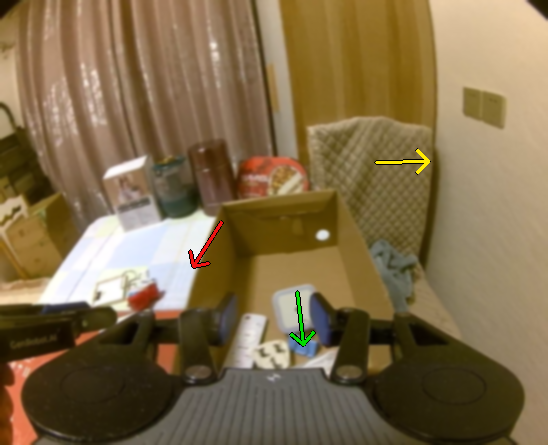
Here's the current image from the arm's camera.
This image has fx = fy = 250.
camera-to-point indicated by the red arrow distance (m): 0.533
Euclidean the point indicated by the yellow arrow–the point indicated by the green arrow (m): 0.702
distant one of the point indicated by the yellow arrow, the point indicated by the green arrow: point indicated by the yellow arrow
